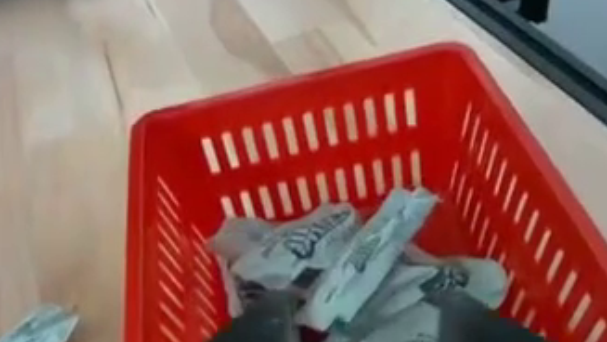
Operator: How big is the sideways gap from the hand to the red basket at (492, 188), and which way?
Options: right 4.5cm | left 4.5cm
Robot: right 4.5cm
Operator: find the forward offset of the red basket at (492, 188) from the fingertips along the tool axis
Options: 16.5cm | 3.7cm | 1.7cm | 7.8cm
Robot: 7.8cm
